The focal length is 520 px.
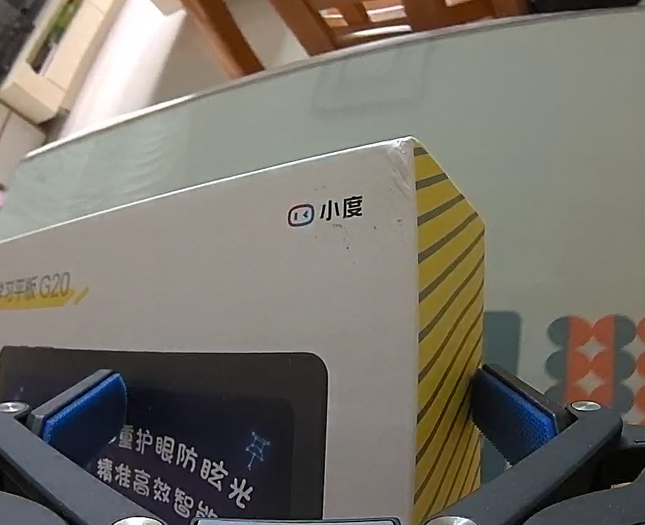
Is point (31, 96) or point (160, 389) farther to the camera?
point (31, 96)

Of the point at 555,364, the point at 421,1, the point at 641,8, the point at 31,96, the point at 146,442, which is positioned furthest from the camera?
the point at 31,96

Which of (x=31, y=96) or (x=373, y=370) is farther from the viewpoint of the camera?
(x=31, y=96)

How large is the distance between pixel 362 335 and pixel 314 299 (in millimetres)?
13

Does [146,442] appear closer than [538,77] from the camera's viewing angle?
Yes

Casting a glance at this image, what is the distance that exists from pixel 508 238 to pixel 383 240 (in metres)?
0.221

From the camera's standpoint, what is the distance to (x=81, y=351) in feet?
0.468

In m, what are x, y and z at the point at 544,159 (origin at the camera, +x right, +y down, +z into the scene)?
(0.140, -0.064, 0.310)

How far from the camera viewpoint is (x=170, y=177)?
475 mm

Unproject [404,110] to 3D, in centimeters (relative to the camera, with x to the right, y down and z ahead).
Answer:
(6.1, -11.1, 37.7)

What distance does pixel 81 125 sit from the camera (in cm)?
219.0

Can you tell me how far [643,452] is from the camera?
7.7cm

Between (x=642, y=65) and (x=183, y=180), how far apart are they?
15.27 inches

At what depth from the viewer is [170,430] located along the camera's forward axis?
119 millimetres

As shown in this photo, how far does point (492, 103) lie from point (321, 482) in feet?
1.020

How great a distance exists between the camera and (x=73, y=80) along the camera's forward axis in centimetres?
231.2

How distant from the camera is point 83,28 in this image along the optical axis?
91.90 inches

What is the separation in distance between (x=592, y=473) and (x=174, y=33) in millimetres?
2383

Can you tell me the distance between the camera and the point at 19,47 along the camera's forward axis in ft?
7.006

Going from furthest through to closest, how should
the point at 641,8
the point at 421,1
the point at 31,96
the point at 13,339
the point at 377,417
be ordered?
the point at 31,96
the point at 421,1
the point at 641,8
the point at 13,339
the point at 377,417

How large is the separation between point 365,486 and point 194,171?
406 millimetres

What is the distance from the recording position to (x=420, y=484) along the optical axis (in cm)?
9.3

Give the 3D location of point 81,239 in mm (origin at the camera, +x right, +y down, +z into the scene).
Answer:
(-75, -7, 155)
